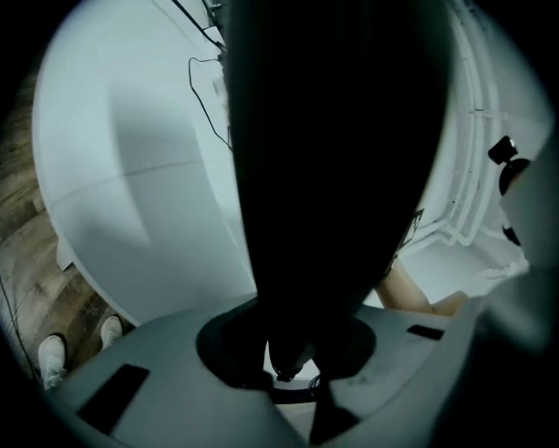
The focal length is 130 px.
Relative to the camera, the surface at [182, 281] sits at a depth of 0.11m.
Seen from the camera, the surface at [210, 153] lies at a depth of 0.22m.
When the surface at [167, 299] and the surface at [218, 185] are compared by camera distance, the farther is the surface at [218, 185].
When the surface at [175, 283] and the surface at [224, 197] are compared by distance to the camera, the closer is the surface at [175, 283].
The estimated depth of the surface at [212, 145] from the camera is 0.23m.
The surface at [182, 281] lies at a distance from the surface at [224, 197] of about 0.17m.
